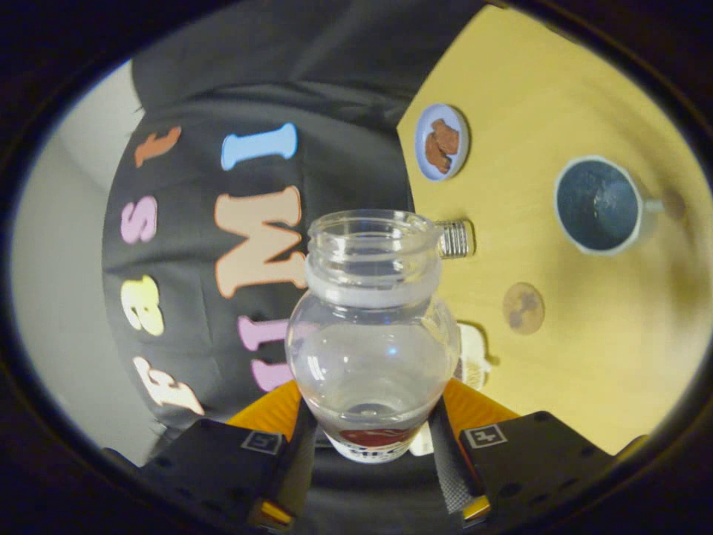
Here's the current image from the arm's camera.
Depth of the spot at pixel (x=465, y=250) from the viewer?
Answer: Approx. 37.9 centimeters
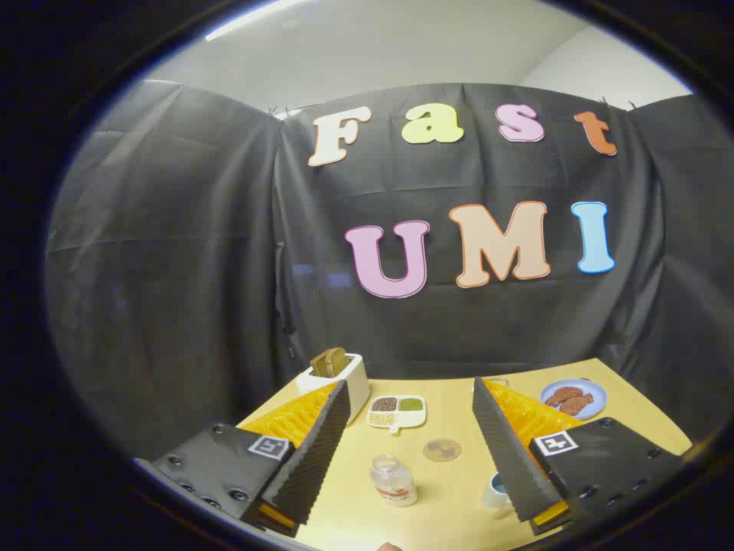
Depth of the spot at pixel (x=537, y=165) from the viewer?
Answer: Approx. 66.1 centimeters
